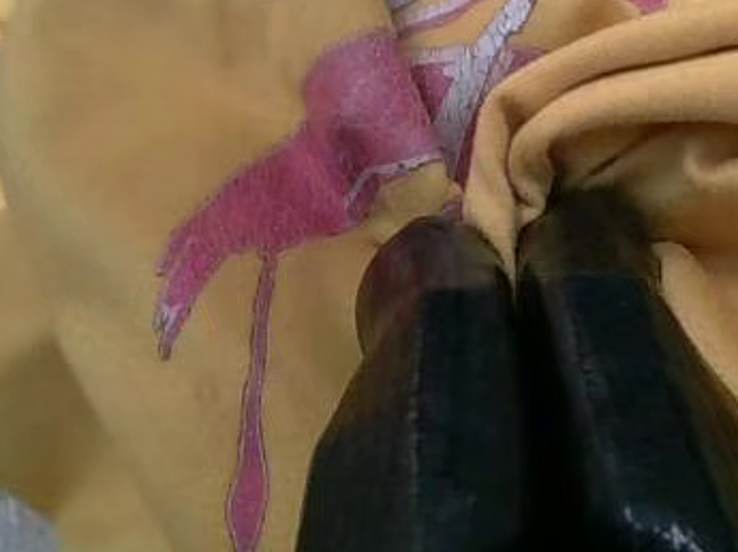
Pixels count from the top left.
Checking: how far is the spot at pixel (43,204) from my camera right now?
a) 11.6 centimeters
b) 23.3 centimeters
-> a)
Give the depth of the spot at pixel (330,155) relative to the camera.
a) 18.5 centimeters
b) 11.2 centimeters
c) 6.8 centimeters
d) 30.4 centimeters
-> b)
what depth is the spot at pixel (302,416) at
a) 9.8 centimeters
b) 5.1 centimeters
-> a)
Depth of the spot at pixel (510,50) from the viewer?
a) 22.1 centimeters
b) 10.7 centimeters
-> b)
